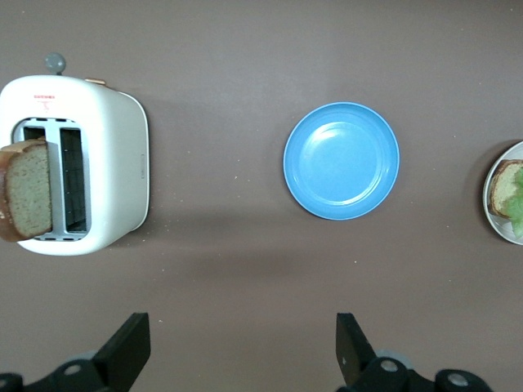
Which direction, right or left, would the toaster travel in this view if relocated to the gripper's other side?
right

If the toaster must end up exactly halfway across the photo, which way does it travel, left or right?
right

